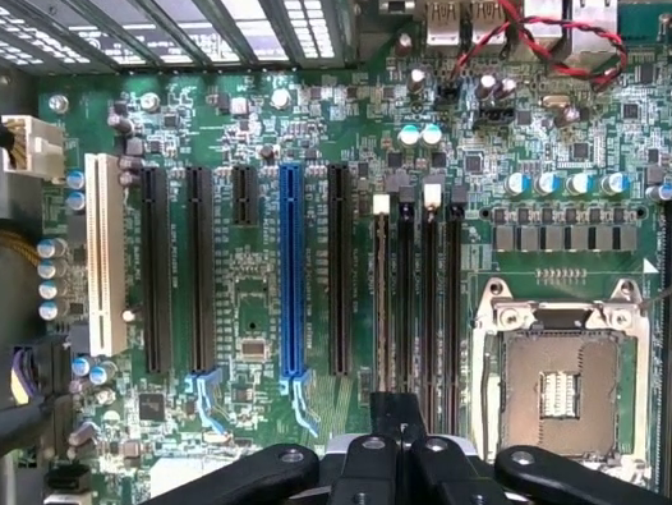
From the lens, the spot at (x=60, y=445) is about 22.3 centimetres away.
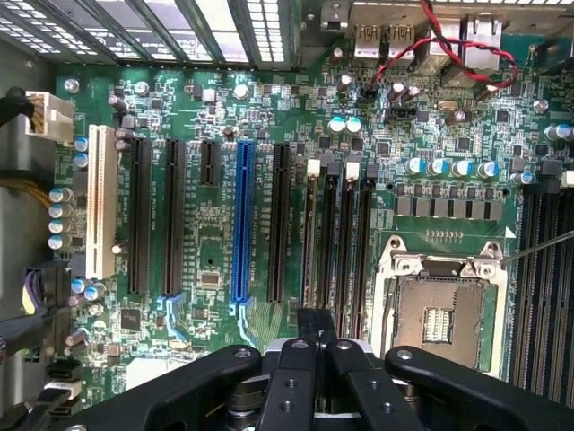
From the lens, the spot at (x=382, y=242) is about 20.5 centimetres away.
